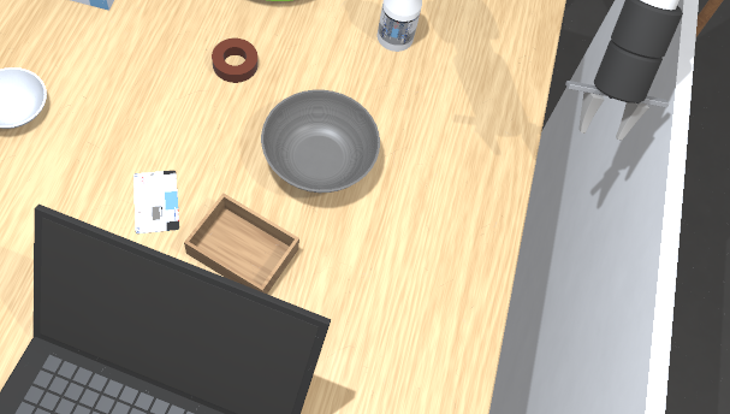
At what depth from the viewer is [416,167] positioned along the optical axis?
1.124m

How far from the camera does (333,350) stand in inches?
39.35

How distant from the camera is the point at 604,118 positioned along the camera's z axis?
53.04 inches

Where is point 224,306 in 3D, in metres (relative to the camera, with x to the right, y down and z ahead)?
(-0.142, 0.100, 0.842)

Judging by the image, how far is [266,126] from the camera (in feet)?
3.526

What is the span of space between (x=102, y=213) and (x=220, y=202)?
15.1cm

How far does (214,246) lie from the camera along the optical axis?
1040 millimetres

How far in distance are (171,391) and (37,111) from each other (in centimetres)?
40.9

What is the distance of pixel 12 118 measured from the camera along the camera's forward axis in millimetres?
1089

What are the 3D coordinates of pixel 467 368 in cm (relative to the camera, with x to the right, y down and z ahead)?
(12.4, 19.6, 100.7)

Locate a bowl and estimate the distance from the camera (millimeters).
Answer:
[9, 98], 1102 millimeters

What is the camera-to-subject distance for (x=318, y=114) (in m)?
1.124

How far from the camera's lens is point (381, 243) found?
1069 millimetres

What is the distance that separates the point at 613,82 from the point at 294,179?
416 millimetres
